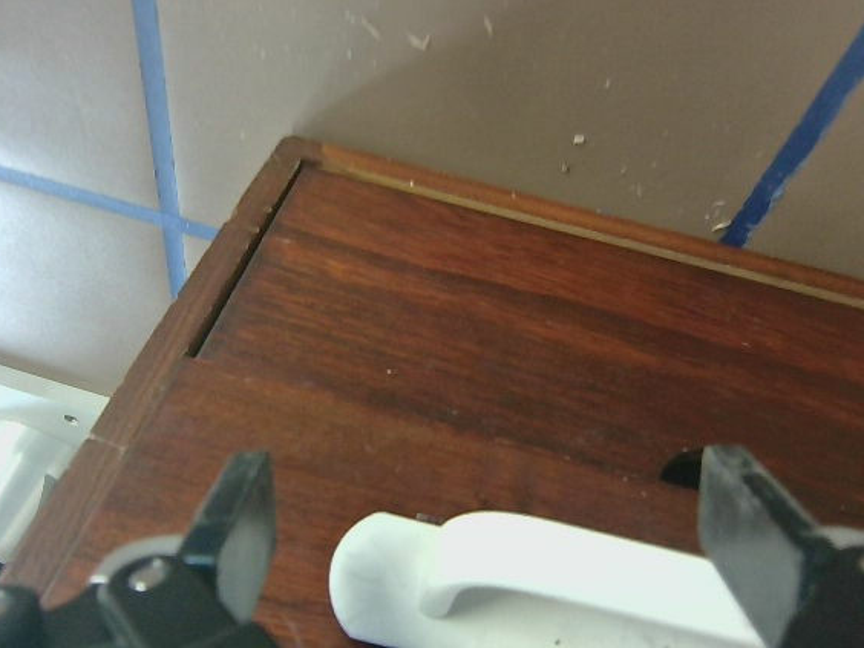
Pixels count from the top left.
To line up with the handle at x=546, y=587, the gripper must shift right.
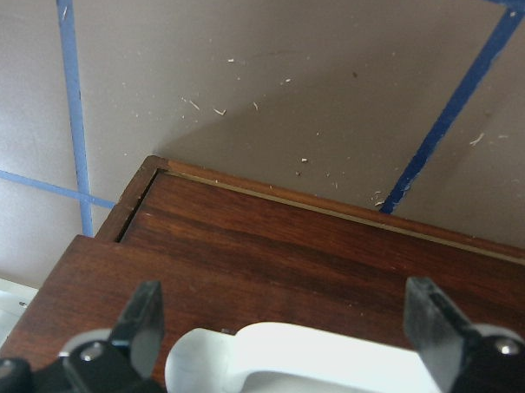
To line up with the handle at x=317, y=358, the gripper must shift right.
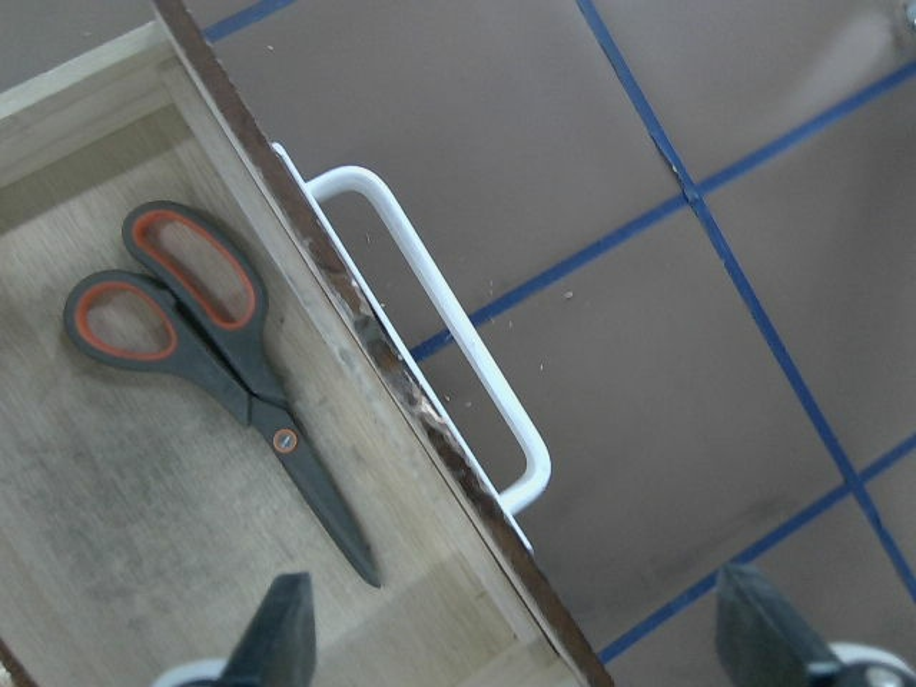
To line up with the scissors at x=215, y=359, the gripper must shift left.
